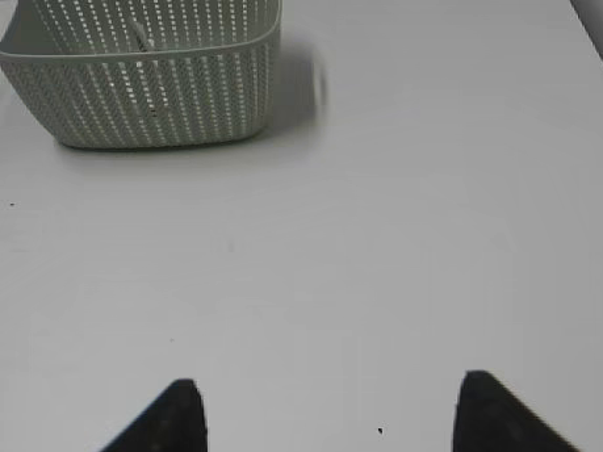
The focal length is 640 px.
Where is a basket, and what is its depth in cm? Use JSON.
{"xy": [113, 72], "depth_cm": 44.2}
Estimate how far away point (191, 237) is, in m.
0.452
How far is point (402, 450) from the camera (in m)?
0.352
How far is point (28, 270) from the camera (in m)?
0.437
